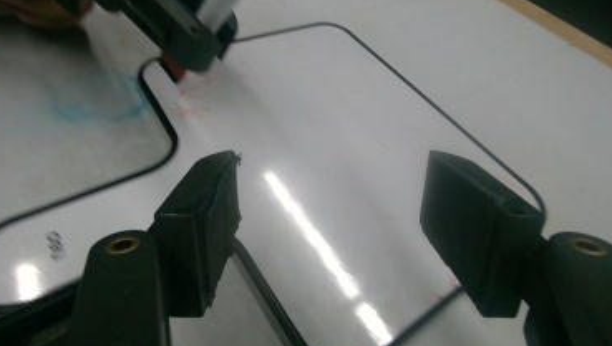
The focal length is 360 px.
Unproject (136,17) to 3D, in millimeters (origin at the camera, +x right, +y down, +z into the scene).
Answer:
(-71, -65, 149)

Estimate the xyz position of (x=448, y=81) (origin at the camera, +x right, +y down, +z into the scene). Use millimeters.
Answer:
(105, -68, 265)

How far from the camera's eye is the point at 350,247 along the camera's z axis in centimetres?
16.4

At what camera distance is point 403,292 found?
0.155 metres

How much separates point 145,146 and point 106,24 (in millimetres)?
117

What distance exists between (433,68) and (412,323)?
0.197 meters

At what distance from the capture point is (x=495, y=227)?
75 mm

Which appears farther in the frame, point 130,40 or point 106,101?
point 130,40

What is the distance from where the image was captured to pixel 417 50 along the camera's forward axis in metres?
0.286

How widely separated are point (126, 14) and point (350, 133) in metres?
0.126

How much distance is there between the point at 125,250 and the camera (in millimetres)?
67

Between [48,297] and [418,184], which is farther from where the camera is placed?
[418,184]

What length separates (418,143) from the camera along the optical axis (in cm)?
21.4

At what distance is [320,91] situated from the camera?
8.99 inches

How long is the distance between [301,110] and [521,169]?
139 mm

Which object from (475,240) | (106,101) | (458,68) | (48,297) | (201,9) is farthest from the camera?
(458,68)

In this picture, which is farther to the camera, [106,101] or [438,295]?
[106,101]

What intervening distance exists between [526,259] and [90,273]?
0.083 metres

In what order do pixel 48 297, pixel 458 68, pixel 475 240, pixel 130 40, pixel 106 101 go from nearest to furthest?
pixel 475 240 → pixel 48 297 → pixel 106 101 → pixel 130 40 → pixel 458 68

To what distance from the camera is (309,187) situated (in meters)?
0.180

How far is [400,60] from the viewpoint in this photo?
272 mm

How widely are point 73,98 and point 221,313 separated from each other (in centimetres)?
14.5

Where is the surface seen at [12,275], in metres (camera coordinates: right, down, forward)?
(-0.108, 0.038, 0.132)
